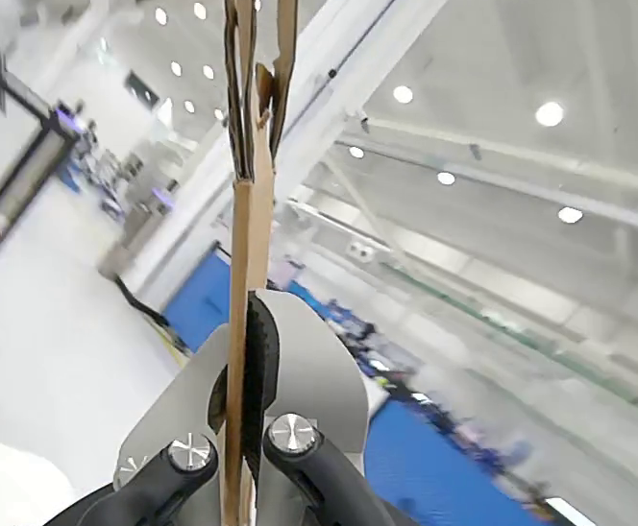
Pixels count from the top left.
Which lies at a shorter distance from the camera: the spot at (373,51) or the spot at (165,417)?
The spot at (165,417)

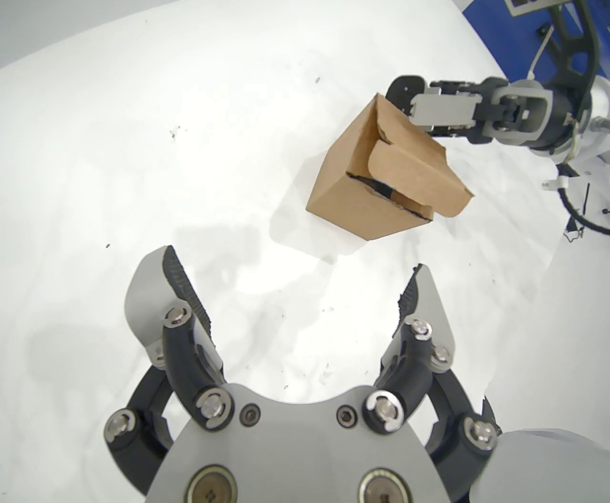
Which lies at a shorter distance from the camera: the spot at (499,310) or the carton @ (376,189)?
The carton @ (376,189)

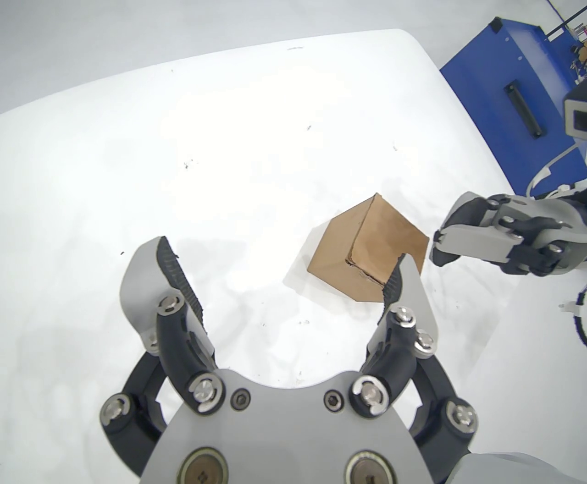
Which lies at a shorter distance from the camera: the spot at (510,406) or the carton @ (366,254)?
The carton @ (366,254)

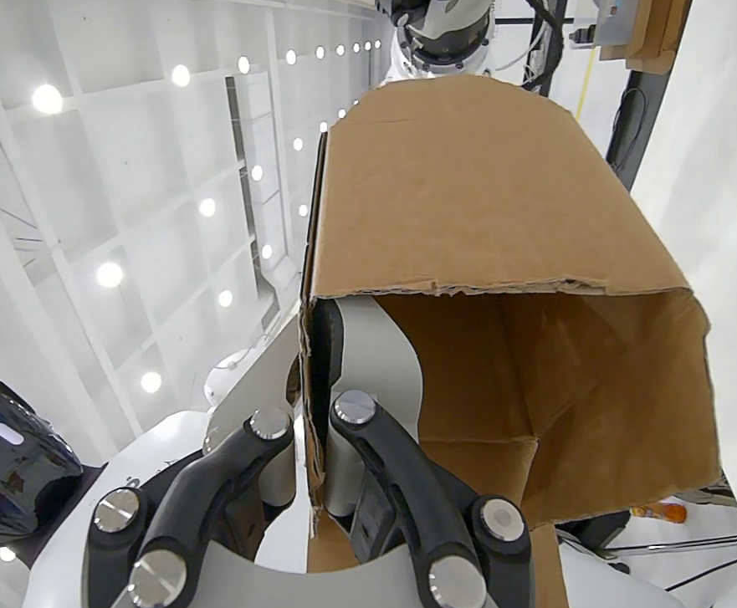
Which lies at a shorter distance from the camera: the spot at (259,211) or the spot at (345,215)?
The spot at (345,215)

